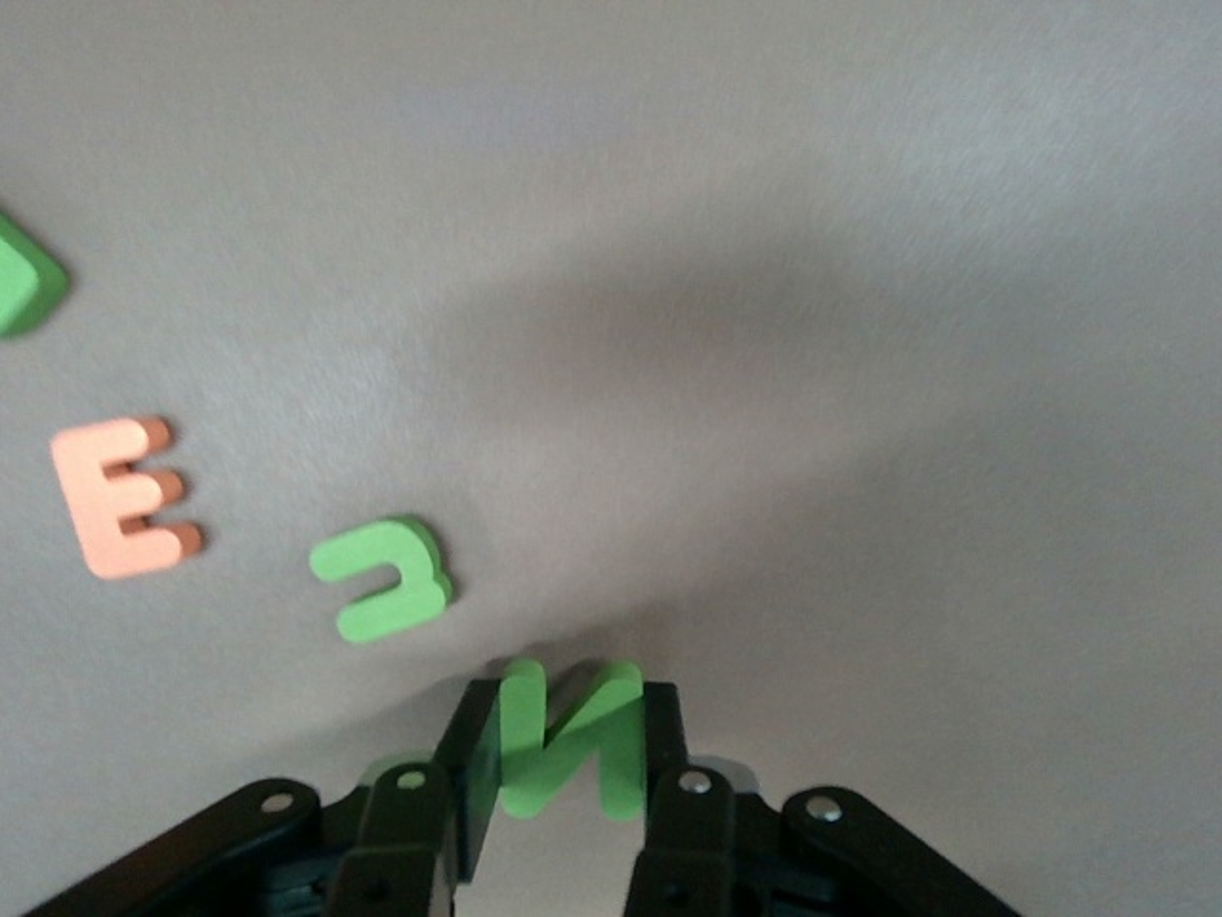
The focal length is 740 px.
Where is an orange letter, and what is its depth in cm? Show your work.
Pixel: (111, 497)
Opposite edges: (104, 422), (149, 571)
Apparent span = sqrt((149 - 104)^2 + (571 - 422)^2) = 156 px
True span: about 3.2 cm
Distance from the camera = focal length * true span / apparent span = 740 * 3.2 / 156 = 15.2 cm
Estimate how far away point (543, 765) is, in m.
0.154
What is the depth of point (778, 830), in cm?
11.3
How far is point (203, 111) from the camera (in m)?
0.148
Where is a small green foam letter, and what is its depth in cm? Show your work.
Pixel: (401, 543)
Opposite edges: (362, 526), (401, 629)
Apparent span = sqrt((401 - 362)^2 + (629 - 526)^2) = 110 px
True span: about 2.3 cm
Distance from the camera = focal length * true span / apparent span = 740 * 2.3 / 110 = 15.5 cm
